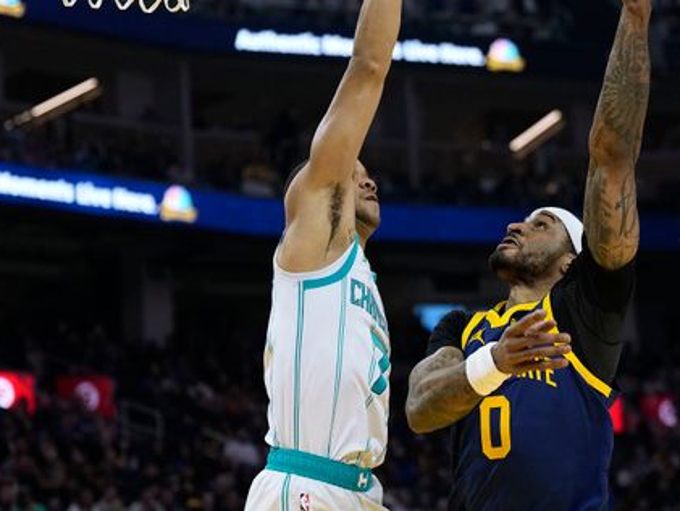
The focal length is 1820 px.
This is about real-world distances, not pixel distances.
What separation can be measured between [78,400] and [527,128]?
1244cm

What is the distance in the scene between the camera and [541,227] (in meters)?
5.33

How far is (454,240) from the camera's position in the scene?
27913 millimetres

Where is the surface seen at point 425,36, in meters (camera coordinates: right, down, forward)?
(1.35, -3.45, 28.68)

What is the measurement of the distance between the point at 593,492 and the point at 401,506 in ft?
54.4

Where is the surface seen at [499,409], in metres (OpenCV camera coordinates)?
(0.45, 0.43, 5.08)

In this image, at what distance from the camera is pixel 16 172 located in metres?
24.1

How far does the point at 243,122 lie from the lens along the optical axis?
103ft

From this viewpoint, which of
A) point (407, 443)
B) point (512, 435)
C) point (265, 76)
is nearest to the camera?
point (512, 435)

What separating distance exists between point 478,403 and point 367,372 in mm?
354

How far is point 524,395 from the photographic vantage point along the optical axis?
508 cm

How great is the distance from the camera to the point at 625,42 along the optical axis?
5.00 metres

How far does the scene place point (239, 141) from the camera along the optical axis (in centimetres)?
3002

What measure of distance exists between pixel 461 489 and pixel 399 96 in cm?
2598

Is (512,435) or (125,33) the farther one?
(125,33)

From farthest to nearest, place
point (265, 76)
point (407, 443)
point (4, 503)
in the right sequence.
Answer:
point (265, 76)
point (407, 443)
point (4, 503)

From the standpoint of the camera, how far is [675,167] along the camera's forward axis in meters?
32.8

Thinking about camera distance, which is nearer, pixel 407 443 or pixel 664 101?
pixel 407 443

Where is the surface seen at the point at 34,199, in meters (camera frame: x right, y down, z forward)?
(-3.99, -0.73, 24.18)

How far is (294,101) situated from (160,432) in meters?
9.62

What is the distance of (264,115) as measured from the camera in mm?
31552

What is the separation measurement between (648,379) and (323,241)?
24.1 metres

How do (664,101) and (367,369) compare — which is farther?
(664,101)
